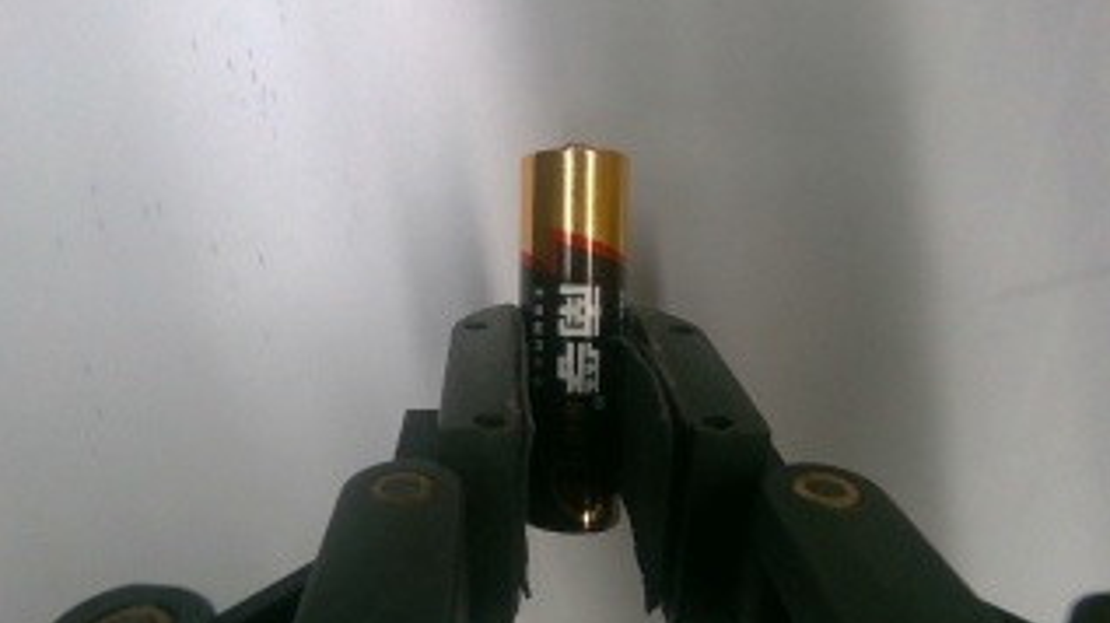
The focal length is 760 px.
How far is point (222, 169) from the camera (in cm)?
13.2
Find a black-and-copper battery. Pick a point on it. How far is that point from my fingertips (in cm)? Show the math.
Where the fingertips would meet: pixel (570, 397), depth ≈ 11.2 cm
Black-and-copper battery: pixel (576, 176), depth ≈ 8.1 cm
Ahead = object depth - fingertip depth = 8.1 - 11.2 = -3.1 cm
Right of the fingertips ≈ -0.2 cm
Down from the fingertips ≈ -2.5 cm
Total distance = √(ahead² + right² + down²) = √((-3.1)² + (-0.2)² + (-2.5)²) = 4.0 cm
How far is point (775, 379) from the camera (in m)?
0.145
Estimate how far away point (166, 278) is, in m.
0.134
